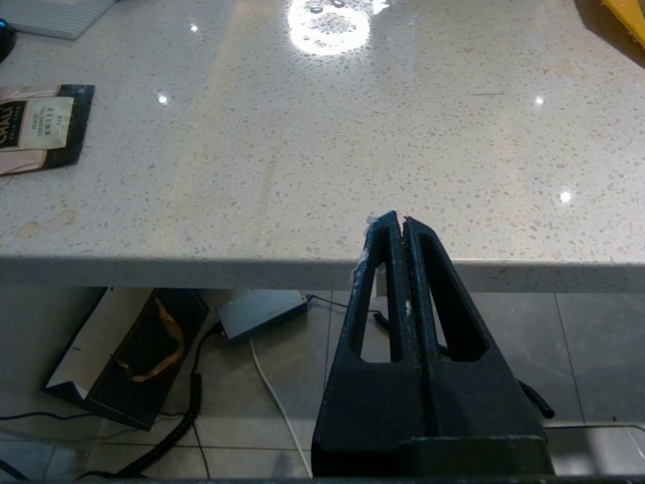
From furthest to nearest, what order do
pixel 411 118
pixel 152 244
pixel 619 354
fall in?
1. pixel 619 354
2. pixel 411 118
3. pixel 152 244

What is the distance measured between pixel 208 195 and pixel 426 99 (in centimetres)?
17.7

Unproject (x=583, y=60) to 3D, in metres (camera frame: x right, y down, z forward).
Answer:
(0.216, -0.150, 0.342)

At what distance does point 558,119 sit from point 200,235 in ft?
0.87

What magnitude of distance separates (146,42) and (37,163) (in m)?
0.15

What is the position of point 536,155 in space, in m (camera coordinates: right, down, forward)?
(0.148, -0.060, 0.289)

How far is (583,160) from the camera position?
28.3 cm

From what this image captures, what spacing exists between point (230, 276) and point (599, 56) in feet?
1.13

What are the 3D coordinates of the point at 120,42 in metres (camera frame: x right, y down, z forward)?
(-0.176, -0.176, 0.401)

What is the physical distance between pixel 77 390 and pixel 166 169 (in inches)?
28.92

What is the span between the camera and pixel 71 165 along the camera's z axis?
1.060 ft

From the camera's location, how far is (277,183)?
0.29m

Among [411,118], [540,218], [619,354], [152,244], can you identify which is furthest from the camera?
[619,354]

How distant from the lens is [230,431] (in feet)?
3.42

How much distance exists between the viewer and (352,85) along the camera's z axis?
1.135ft

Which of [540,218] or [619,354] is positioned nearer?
[540,218]

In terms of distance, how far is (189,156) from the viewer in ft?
1.04

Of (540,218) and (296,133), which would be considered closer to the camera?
(540,218)

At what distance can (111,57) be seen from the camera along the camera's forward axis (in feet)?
1.27

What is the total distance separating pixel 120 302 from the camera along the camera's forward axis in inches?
38.28

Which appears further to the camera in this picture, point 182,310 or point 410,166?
point 182,310

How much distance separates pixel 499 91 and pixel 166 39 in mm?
290

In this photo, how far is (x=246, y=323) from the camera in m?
1.13
